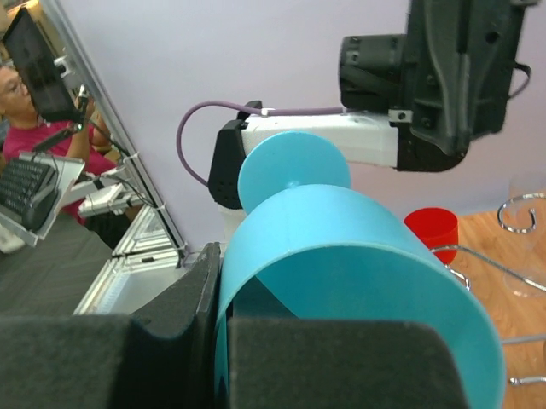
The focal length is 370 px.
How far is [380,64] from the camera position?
14.00 inches

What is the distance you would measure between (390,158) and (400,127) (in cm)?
3.7

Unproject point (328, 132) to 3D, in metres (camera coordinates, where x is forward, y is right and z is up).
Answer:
(0.411, 0.059, 0.079)

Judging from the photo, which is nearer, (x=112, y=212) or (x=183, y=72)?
(x=183, y=72)

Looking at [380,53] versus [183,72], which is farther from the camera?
[183,72]

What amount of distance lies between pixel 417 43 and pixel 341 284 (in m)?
0.218

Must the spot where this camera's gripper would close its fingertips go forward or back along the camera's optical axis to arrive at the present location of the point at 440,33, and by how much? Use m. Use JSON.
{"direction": "forward", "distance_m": 0.106}

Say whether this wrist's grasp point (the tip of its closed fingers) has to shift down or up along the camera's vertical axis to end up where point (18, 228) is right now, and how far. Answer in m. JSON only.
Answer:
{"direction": "down", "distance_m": 0.033}

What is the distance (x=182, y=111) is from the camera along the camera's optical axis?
825 millimetres

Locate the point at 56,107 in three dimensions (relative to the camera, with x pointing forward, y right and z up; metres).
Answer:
(0.724, -0.452, 0.202)

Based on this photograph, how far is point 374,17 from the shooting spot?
70.3 centimetres

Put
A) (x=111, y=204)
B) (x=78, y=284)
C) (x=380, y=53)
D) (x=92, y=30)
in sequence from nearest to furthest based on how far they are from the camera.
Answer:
(x=380, y=53) → (x=92, y=30) → (x=111, y=204) → (x=78, y=284)

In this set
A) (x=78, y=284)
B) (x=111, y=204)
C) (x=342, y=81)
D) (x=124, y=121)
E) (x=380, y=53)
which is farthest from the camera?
(x=78, y=284)

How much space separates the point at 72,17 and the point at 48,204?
396mm

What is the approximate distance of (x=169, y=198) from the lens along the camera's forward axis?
0.958 metres

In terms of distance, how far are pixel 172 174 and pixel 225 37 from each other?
1.175 feet

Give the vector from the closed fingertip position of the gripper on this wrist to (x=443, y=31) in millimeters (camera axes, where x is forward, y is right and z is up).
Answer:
(105, 132, 134)

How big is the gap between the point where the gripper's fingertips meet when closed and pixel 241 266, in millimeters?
49

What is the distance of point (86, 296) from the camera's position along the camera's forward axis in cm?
102.1

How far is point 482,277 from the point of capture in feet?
2.342

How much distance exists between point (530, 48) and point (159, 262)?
0.993 meters

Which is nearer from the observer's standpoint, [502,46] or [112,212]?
[502,46]

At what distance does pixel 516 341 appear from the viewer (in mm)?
595

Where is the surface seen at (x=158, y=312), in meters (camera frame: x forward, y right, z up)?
(0.077, -0.025, -0.023)

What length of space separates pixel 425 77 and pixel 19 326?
0.301 metres

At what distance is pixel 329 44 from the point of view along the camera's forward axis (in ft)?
2.404

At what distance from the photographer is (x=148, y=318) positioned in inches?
2.82
